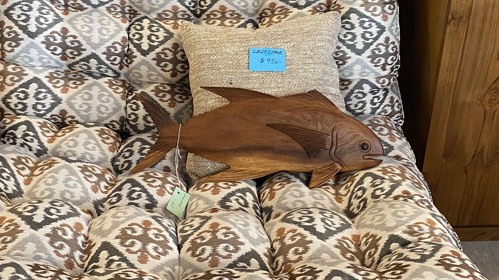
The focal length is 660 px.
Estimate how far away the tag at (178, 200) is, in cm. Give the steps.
Edge pixels: (185, 190), (173, 214)
Actual size: about 6.9 cm
Size in pixels = sqrt((185 - 173)^2 + (214 - 190)^2) = 27 px
Distance from the camera = focal length * actual size / size in pixels = 660 * 6.9 / 27 = 168.7 cm
